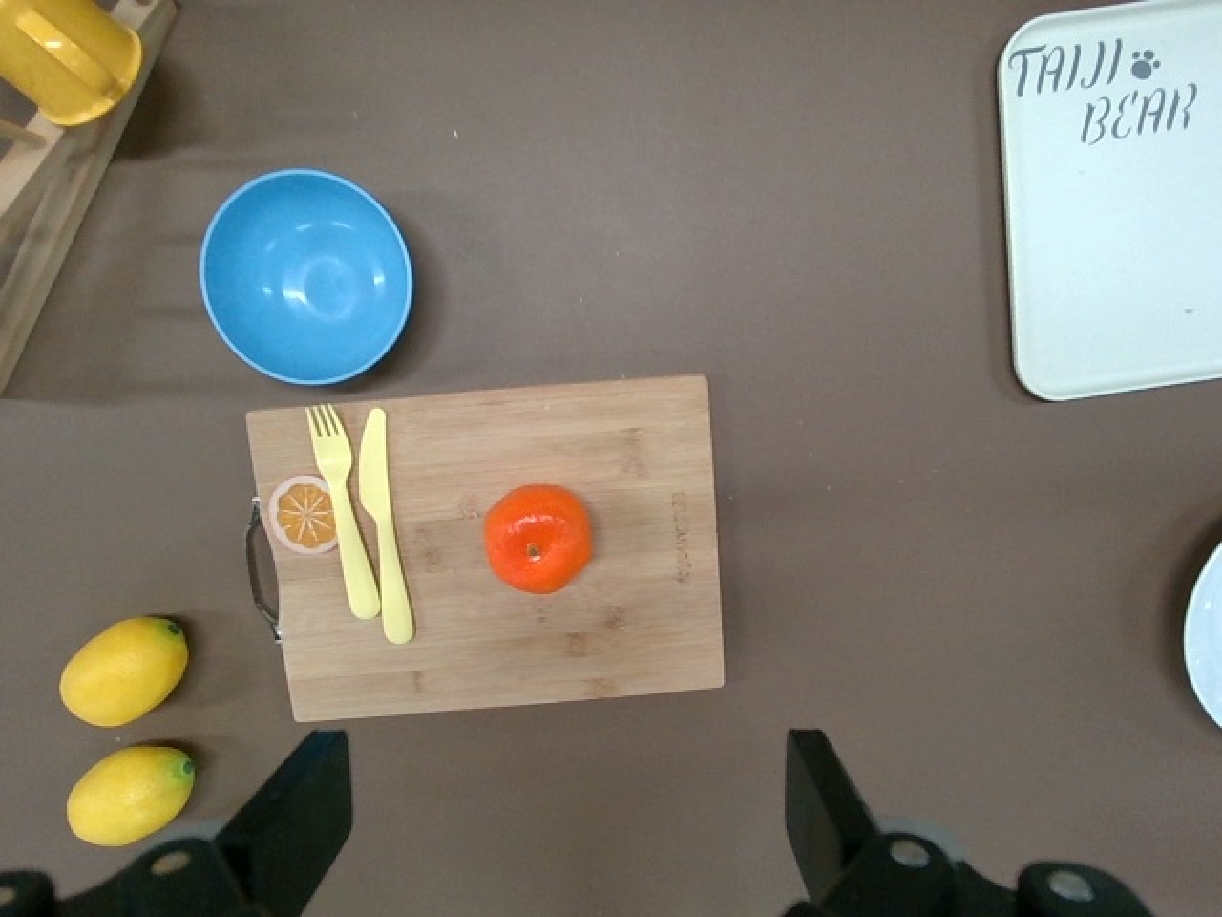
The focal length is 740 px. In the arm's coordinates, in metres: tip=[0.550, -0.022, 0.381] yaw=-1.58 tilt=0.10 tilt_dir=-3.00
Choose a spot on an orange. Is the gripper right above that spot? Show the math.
Orange: at (537, 537)
Where the gripper would land: (594, 457)
Offset right in the image ≈ -0.039 m
Offset up in the image ≈ -0.043 m
Image right, in the arm's axes = (cos(yaw), sin(yaw)) = (cos(-1.58), sin(-1.58)) = (-0.009, -1.000)
Image up, in the arm's axes = (-sin(yaw), cos(yaw)) = (1.000, -0.009)
Move = offset right · image right + offset up · image up = -0.039 · (-0.009, -1.000) + (-0.043) · (1.000, -0.009) = (-0.043, 0.039) m
New position = tip + move = (0.550, -0.022) + (-0.043, 0.039) = (0.507, 0.017) m
Length of the move = √((-0.043)² + 0.039²) = 0.058 m
Lined up (within 0.02 m)? 0.058 ≥ 0.02, so no
